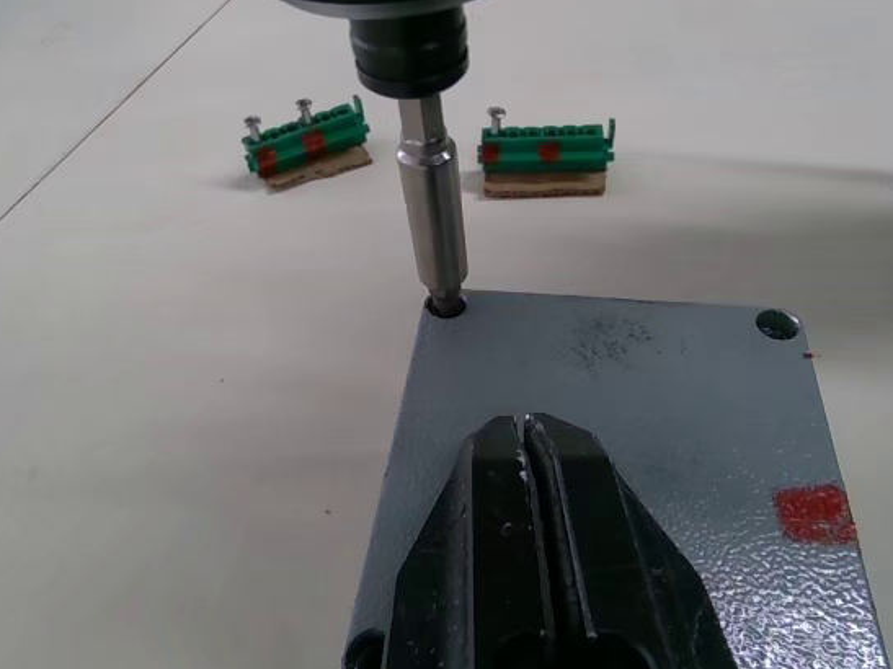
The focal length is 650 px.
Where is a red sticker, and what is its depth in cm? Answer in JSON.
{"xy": [812, 513], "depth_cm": 9.7}
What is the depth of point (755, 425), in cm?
10.6
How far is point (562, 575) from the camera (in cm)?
6.8
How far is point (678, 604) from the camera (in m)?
0.07
